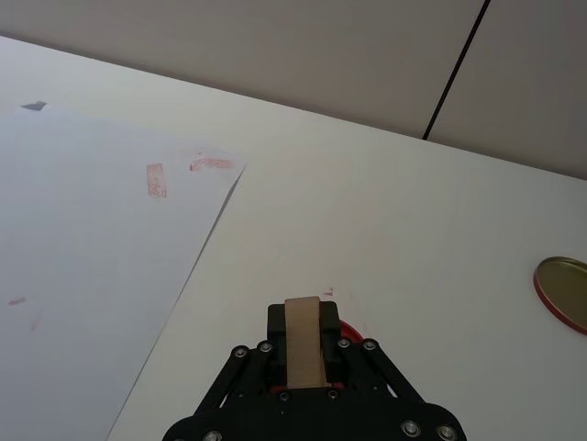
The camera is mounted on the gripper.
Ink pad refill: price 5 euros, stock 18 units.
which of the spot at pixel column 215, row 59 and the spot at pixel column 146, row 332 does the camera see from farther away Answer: spot at pixel column 215, row 59
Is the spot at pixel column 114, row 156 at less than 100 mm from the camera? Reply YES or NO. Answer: NO
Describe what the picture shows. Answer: A black gripper holds a tan block above a white table, with a sheet of paper bearing reddish stamp marks on the left and a round lid on the right.
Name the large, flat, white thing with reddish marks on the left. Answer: A sheet of paper.
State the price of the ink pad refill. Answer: 5 euros
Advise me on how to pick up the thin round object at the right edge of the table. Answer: Grip it by its raised rim.
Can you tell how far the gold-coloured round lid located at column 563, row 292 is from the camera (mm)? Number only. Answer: 269
